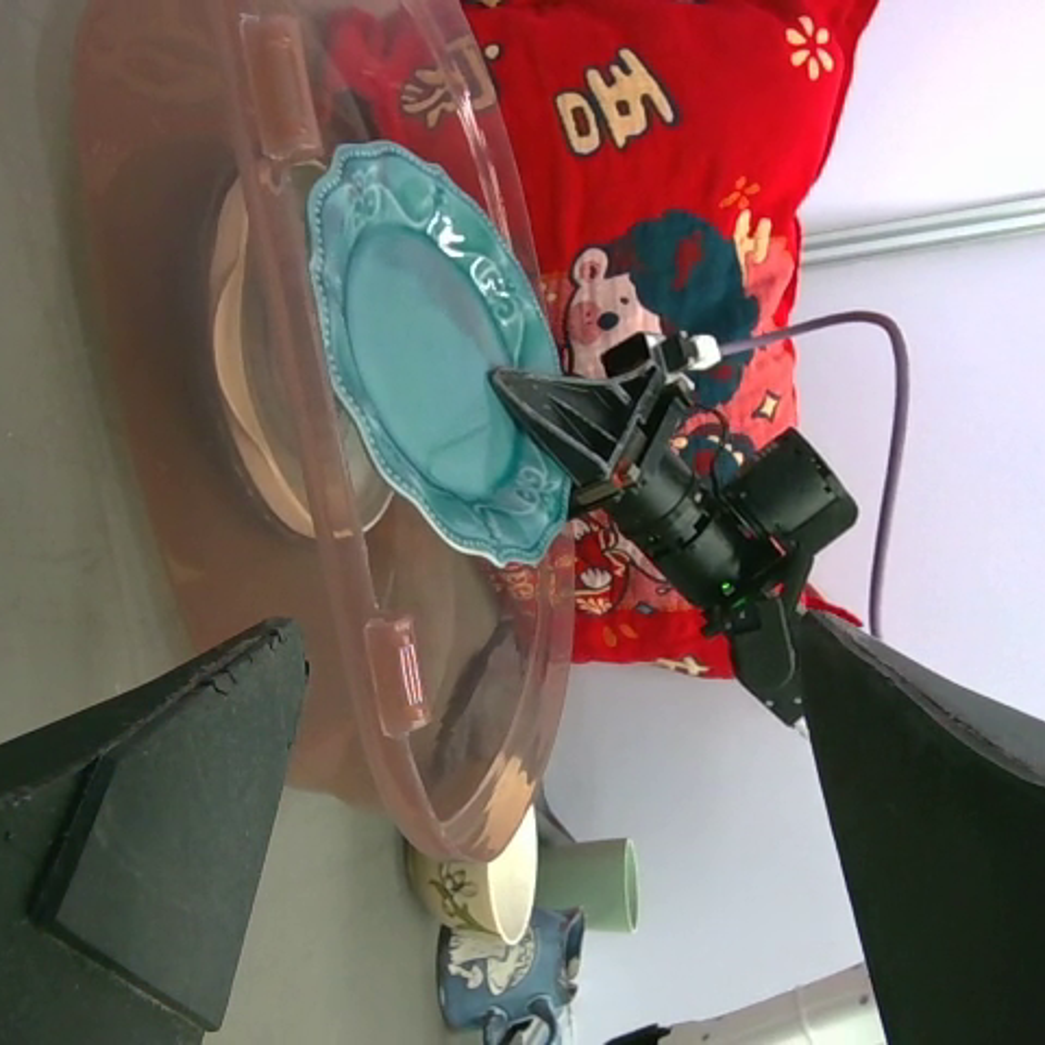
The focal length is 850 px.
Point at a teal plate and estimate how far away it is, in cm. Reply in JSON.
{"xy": [427, 303], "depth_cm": 41.7}
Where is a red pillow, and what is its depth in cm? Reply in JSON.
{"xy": [669, 125], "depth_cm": 57.6}
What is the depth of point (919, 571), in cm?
87.2
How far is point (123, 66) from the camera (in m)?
0.279
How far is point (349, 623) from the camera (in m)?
0.265
